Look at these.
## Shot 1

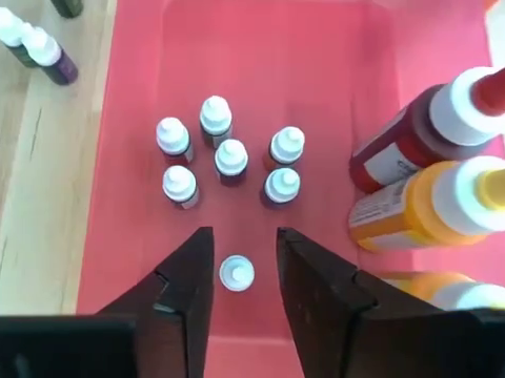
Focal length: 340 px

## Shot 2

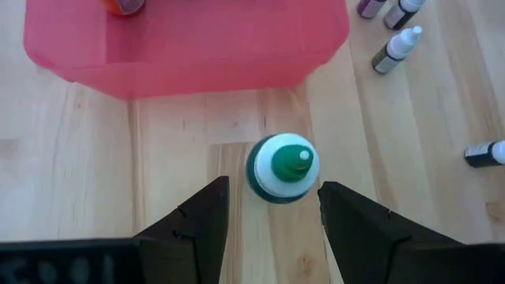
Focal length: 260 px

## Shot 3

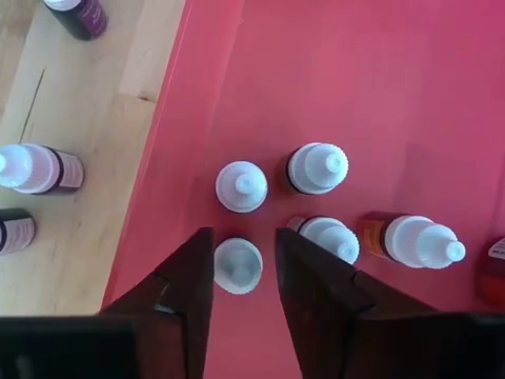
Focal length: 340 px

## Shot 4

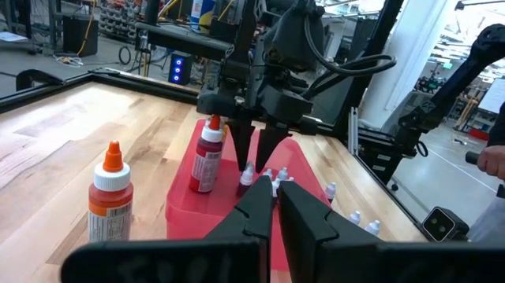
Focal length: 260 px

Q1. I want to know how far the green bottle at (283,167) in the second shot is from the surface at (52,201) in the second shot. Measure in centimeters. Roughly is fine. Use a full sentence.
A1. The vector from the green bottle at (283,167) in the second shot to the surface at (52,201) in the second shot has a length of 19 cm.

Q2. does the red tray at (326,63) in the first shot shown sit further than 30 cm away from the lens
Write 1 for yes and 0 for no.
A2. 0

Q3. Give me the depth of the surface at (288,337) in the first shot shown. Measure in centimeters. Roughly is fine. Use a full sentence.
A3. The surface at (288,337) in the first shot shown has a depth from the camera of 20 cm.

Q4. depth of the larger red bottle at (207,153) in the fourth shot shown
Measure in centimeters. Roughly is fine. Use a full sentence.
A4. Relative to the camera, the larger red bottle at (207,153) in the fourth shot shown sits at a depth of 35 cm.

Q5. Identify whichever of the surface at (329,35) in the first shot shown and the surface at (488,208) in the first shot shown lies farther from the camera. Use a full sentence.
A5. Comparing how far the surface at (329,35) in the first shot shown and the surface at (488,208) in the first shot shown are from the camera, the farther is the surface at (329,35) in the first shot shown.

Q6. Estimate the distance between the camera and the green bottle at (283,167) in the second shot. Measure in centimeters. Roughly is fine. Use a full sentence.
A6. The image puts the green bottle at (283,167) in the second shot at a depth of 11 cm.

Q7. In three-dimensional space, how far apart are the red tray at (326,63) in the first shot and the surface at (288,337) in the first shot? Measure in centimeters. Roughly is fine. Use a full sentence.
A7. Measured in 3D, the distance from the red tray at (326,63) in the first shot to the surface at (288,337) in the first shot is 18 cm.

